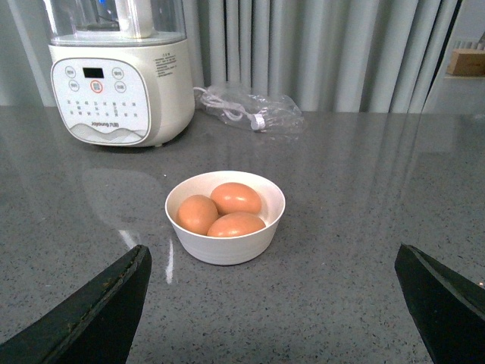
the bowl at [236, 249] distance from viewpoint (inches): 10.5
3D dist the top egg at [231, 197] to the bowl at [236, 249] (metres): 0.072
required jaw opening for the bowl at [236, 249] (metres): 0.110
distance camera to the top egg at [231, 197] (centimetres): 32.2
